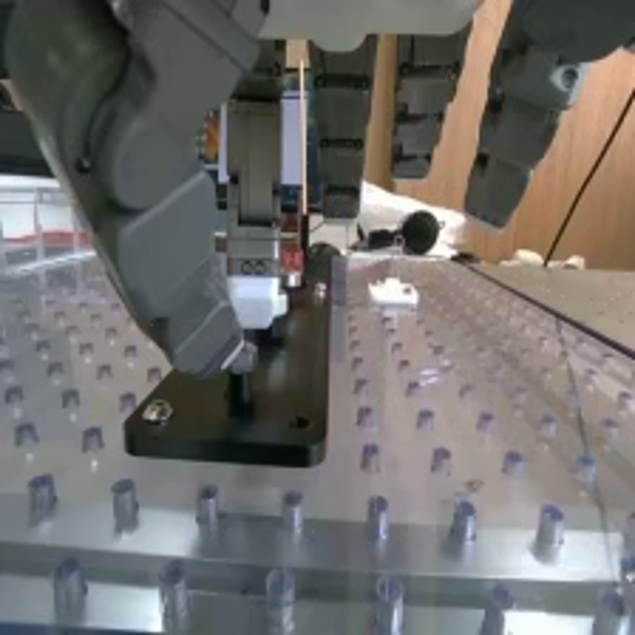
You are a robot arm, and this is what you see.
Prompt: i need the depth for the dark stub at x=242, y=395
Response: 5.8 in

Prompt: i need the depth for the spot at x=392, y=185
Response: 108.3 in

Prompt: i need the depth for the spot at x=483, y=355
Response: 8.8 in

Prompt: i need the depth for the spot at x=69, y=503
Response: 4.3 in

Prompt: i need the depth for the spot at x=335, y=318
Response: 10.9 in

Prompt: i need the depth for the spot at x=372, y=134
Response: 111.6 in

Prompt: distance from camera to the spot at x=593, y=304?
Response: 14.0 in

